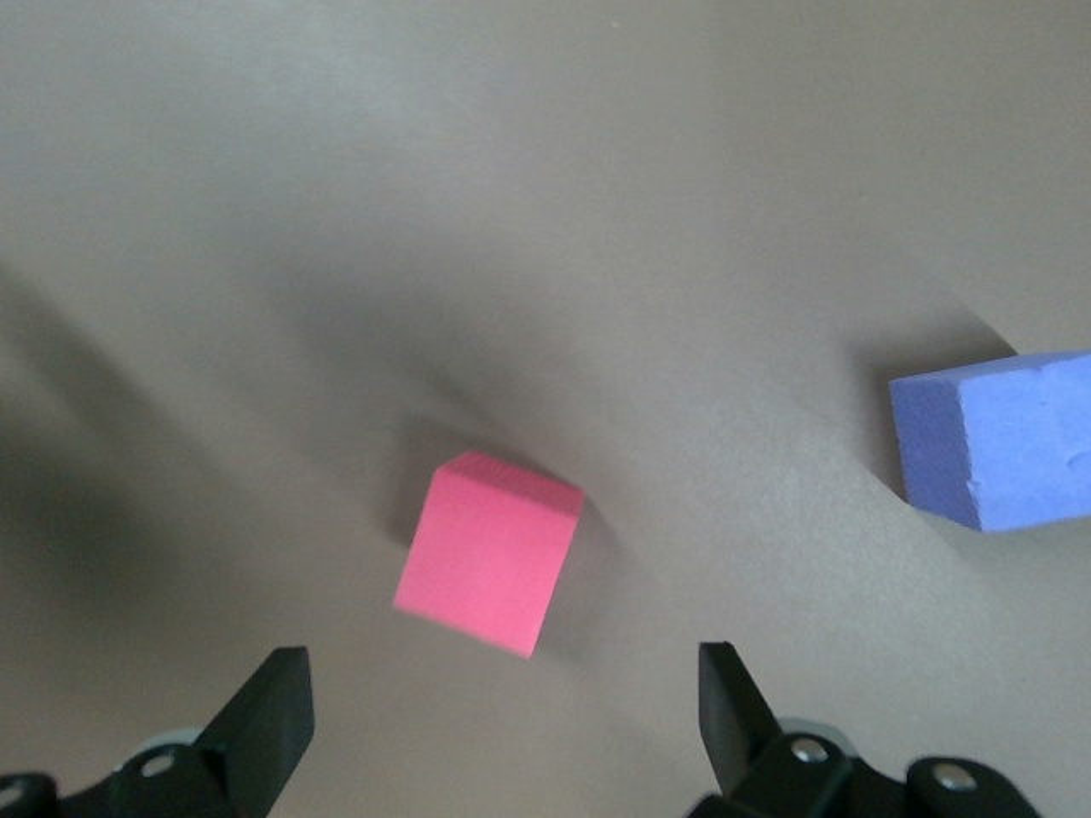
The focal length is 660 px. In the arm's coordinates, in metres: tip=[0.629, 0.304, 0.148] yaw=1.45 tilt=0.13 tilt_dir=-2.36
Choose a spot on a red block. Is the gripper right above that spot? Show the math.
Red block: at (490, 553)
Going straight down, the gripper lands at: (542, 556)
Gap right in the image ≈ -0.020 m
Gap up in the image ≈ 0.002 m
Image right, in the arm's axes = (cos(yaw), sin(yaw)) = (cos(1.45), sin(1.45)) = (0.121, 0.993)
Image up, in the arm's axes = (-sin(yaw), cos(yaw)) = (-0.993, 0.121)
Move = gap right × image right + gap up × image up = -0.020 × (0.121, 0.993) + 0.002 × (-0.993, 0.121) = (-0.004, -0.020) m
Goal = tip + move = (0.629, 0.304) + (-0.004, -0.020) = (0.625, 0.284) m
Distance to move = √((-0.004)² + (-0.020)²) = 0.02040 m
Lined up (within 0.02 m)? 0.02040 ≥ 0.02, so no
